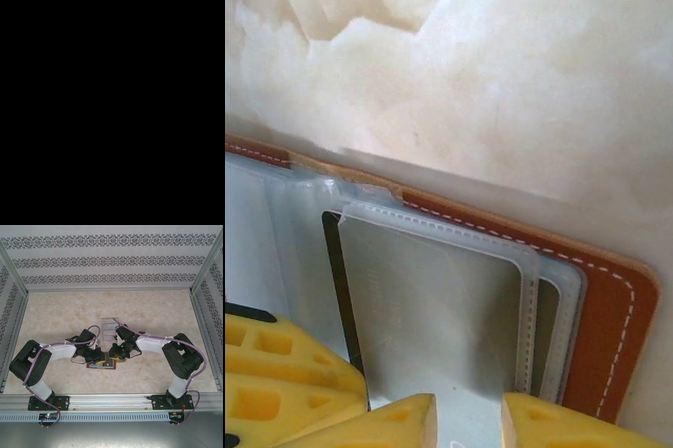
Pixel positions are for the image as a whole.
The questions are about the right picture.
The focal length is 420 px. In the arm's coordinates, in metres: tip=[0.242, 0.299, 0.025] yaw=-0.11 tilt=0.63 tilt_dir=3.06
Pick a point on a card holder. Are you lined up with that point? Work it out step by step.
Card holder: at (617, 315)
Spot straight below the gripper: (487, 394)
Gap right in the picture ≈ 0.025 m
Gap up in the picture ≈ 0.030 m
Picture right, in the arm's axes = (cos(yaw), sin(yaw)) = (cos(-0.11), sin(-0.11)) = (0.994, -0.110)
Picture up, in the arm's axes = (-sin(yaw), cos(yaw)) = (0.110, 0.994)
Move = gap right × picture right + gap up × picture up = 0.025 × (0.994, -0.110) + 0.030 × (0.110, 0.994) = (0.028, 0.027) m
New position = tip + move = (0.242, 0.299) + (0.028, 0.027) = (0.270, 0.326) m
Distance to move = √(0.028² + 0.027²) = 0.039 m
Lined up (within 0.02 m)? 0.039 ≥ 0.02, so no
